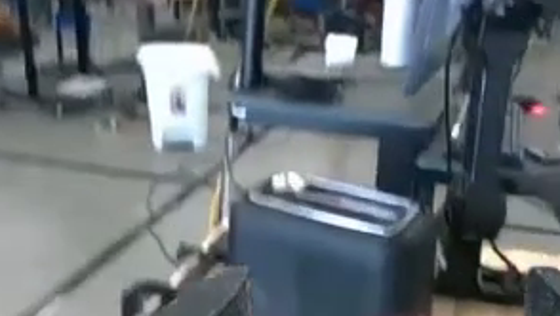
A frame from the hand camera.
How much further from the lens than the surface at 471,248 is the surface at 58,176 in meters?
=> 2.65 m.
Depth comparison between the surface at 452,267 and the surface at 23,183: which is farther?
=> The surface at 23,183.
Check if the surface at 134,210 is closer to camera than the surface at 65,54. (Y/N)
=> Y.
How far off is the surface at 23,183 from the surface at 58,176 in meters?
=> 0.18 m.
What is the Euclidean distance between the surface at 134,210 and the surface at 452,267 in meters?
=> 2.43 m.
Estimate the camera's range to the surface at 185,52. Answer in meters.
=> 3.69 m.
Kindly provide the distance between the surface at 185,52 and the surface at 471,248. Answer in meters.
=> 3.05 m.
